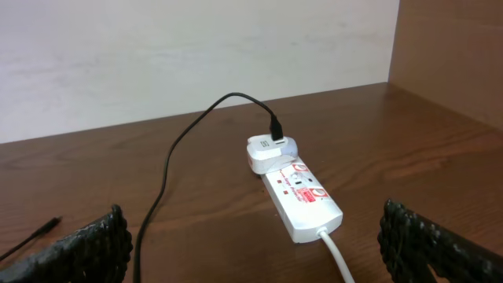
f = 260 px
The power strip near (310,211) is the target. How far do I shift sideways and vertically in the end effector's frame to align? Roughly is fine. Right: 3 inches and down: 5 inches.
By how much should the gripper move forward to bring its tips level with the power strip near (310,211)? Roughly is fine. 6 inches.
